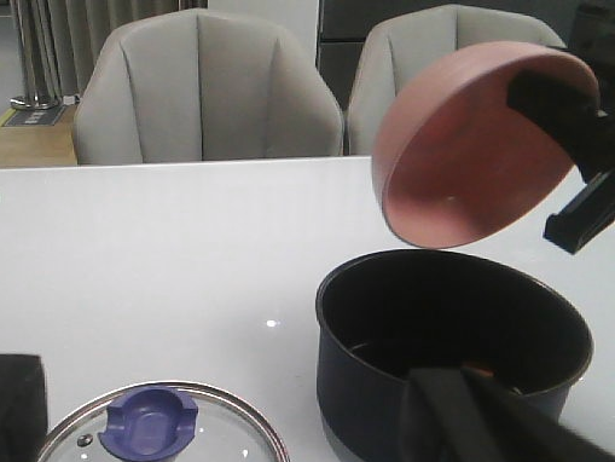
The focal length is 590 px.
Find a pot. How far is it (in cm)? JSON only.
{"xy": [446, 351], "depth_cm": 48.7}
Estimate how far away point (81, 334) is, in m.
0.530
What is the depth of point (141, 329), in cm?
53.4
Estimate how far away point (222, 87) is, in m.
1.144
